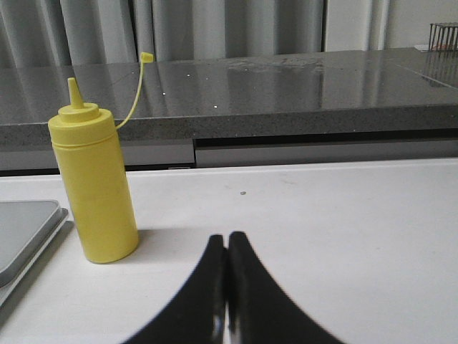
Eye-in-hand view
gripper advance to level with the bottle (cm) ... 22.2
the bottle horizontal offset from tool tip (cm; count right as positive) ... -13.8
